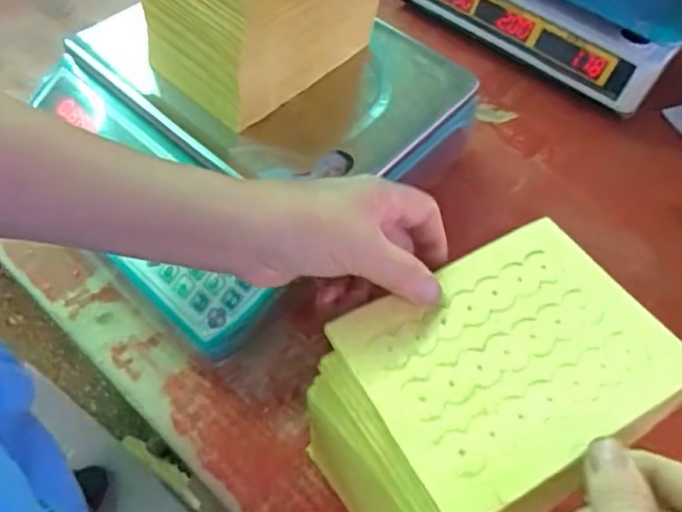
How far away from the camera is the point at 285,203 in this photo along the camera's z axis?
0.319m

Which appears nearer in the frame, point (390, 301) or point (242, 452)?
point (390, 301)

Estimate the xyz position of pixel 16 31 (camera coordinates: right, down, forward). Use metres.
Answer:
(-0.370, -0.256, 0.663)

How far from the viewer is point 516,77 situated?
0.678 meters

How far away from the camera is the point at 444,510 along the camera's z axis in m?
0.289

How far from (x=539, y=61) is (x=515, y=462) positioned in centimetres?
49.2

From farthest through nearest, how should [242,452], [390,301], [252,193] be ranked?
[242,452] → [390,301] → [252,193]

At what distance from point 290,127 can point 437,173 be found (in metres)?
0.145

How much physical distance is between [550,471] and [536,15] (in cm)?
50.0

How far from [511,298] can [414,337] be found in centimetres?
6.2

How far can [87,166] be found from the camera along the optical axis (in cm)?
31.8

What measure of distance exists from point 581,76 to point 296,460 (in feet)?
1.563

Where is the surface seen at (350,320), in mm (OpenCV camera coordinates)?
(5, 33, 346)

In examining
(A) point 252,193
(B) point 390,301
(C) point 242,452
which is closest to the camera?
(A) point 252,193

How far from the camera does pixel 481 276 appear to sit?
36.6 centimetres

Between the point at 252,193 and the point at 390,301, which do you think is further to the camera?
the point at 390,301

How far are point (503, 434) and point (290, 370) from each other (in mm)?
207

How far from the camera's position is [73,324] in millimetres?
489

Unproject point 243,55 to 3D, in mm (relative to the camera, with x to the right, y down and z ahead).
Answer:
(-68, -141, 414)

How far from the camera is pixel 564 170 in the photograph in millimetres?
620

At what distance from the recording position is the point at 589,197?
60.5 centimetres

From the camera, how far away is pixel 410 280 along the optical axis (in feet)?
1.145
